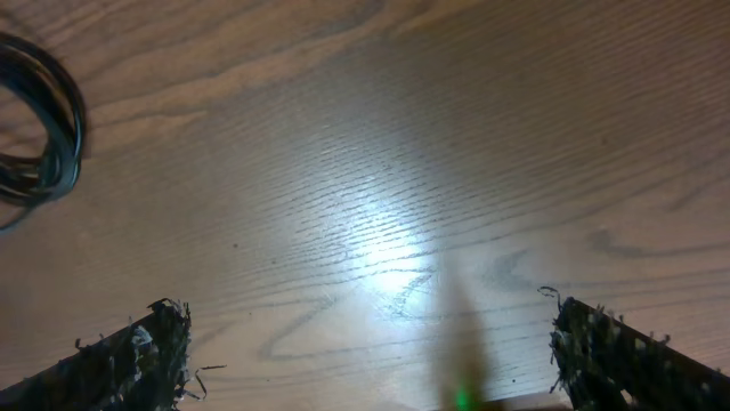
Query: How much further along its pointing direction must the tool tip go to reach the level of the black coil?
Result: 20.0 centimetres.
Query: Q: lateral offset of the black coil from the end effector's fingertips.
Result: 25.8 centimetres left.
